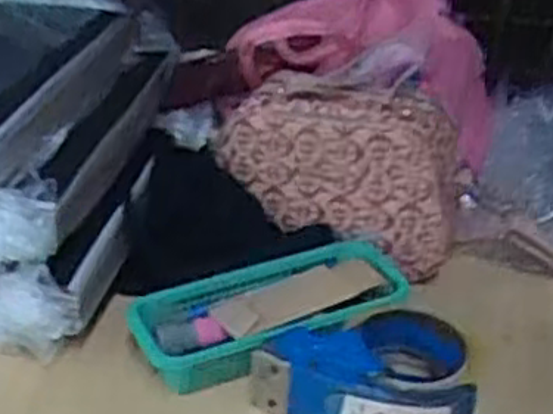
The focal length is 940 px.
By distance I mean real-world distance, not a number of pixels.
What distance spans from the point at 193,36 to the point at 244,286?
0.478m

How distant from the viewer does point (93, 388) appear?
2.490 feet

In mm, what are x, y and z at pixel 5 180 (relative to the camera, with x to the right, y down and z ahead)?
(-209, -21, 709)

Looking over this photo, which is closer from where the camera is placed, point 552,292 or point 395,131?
point 395,131

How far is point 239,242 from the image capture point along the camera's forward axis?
0.870 m

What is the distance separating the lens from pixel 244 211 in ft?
2.850

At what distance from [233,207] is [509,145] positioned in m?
0.361

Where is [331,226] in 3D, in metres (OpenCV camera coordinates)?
(0.048, 0.018, 0.867)

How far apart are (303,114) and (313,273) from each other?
5.53 inches

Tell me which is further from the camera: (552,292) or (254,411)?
(552,292)

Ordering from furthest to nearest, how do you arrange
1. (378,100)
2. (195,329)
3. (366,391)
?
(378,100)
(195,329)
(366,391)

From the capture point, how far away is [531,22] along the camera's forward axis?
1071mm

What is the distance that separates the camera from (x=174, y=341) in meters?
0.756

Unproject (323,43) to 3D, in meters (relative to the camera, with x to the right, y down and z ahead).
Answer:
(0.041, -0.149, 0.894)

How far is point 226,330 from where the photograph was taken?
2.514 feet

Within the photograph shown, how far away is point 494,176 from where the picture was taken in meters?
1.057

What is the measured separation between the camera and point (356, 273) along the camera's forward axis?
0.850m

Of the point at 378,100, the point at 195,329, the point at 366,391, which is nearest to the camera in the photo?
the point at 366,391

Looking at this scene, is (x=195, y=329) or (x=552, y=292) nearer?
(x=195, y=329)

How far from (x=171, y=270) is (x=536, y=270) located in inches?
13.44

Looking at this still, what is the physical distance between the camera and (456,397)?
69.7cm

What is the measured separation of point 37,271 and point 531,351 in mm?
450

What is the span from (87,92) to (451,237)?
377 mm
